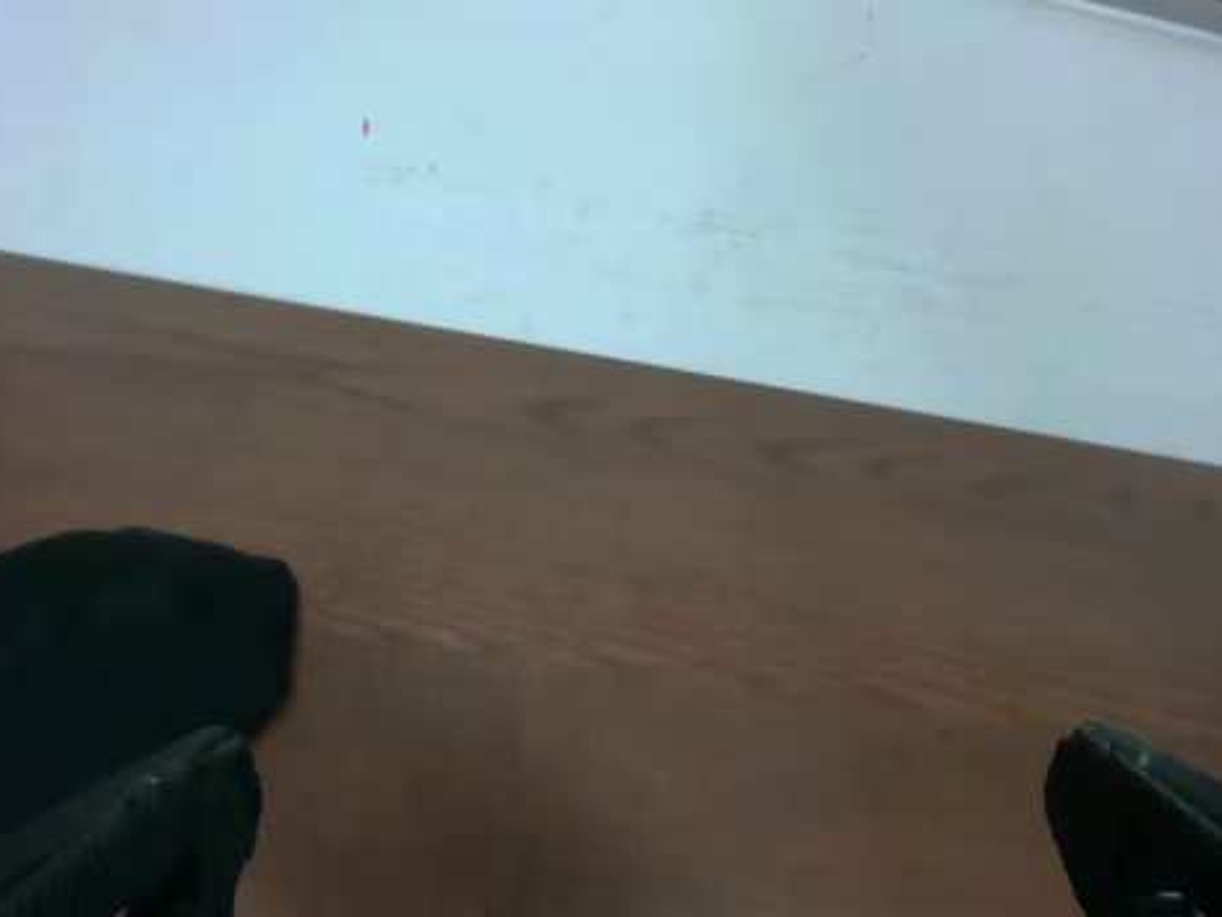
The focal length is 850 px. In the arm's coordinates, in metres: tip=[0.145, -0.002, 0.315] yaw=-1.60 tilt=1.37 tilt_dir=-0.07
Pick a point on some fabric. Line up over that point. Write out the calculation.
Fabric: pixel (29, 665)
Going straight down, the gripper lands: below the picture
Offset right in the picture ≈ -0.231 m
Offset up in the picture ≈ 0.190 m
Picture right, in the arm's axes = (cos(yaw), sin(yaw)) = (cos(-1.60), sin(-1.60)) = (-0.029, -1.000)
Picture up, in the arm's axes = (-sin(yaw), cos(yaw)) = (1.000, -0.029)
Move = offset right × picture right + offset up × picture up = -0.231 × (-0.029, -1.000) + 0.190 × (1.000, -0.029) = (0.197, 0.225) m
Goal = tip + move = (0.145, -0.002) + (0.197, 0.225) = (0.342, 0.223) m
Distance to move = √(0.197² + 0.225²) = 0.299 m
Lined up before moving (within 0.02 m)? 0.299 ≥ 0.02, so no
